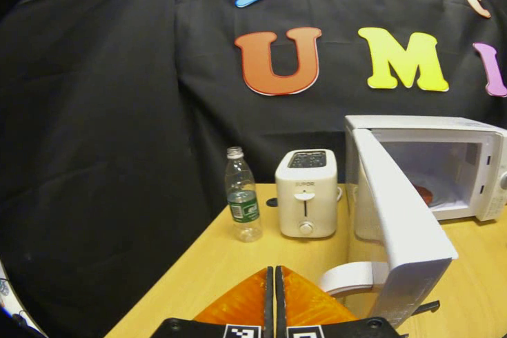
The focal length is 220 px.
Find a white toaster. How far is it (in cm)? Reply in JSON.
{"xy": [307, 194], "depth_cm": 39.1}
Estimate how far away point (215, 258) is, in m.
0.389
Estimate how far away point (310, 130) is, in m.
0.725
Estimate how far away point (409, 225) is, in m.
0.100
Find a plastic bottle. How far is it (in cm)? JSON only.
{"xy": [237, 174], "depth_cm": 39.2}
